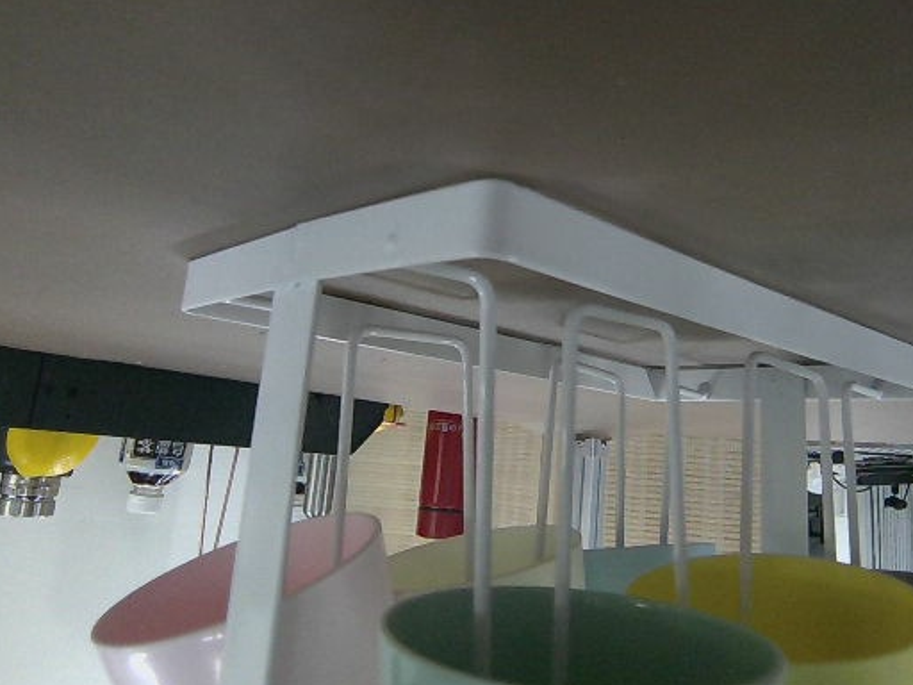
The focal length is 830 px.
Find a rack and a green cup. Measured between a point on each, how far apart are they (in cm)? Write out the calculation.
Rack: at (380, 264), depth ≈ 16.3 cm
Green cup: at (630, 644), depth ≈ 17.9 cm
Difference in the image plane ≈ 9.7 cm
Depth difference = 17.9 - 16.3 = 1.6 cm
Total distance = √(difference in the image plane² + depth difference²) = √(9.7² + 1.6²) = 9.8 cm
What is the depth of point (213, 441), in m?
0.596
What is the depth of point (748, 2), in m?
0.089
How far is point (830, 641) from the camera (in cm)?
22.0
